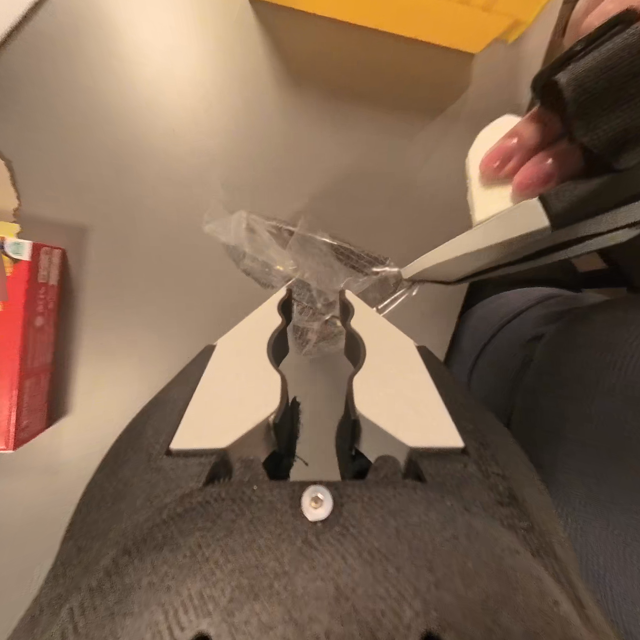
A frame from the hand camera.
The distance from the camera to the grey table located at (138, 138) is 25.6 centimetres.
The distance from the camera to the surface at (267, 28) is 26.9 centimetres.
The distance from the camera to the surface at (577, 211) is 9.2 centimetres.
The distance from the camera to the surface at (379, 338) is 9.8 centimetres.
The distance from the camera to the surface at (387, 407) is 7.3 centimetres.
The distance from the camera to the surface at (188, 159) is 26.7 centimetres.
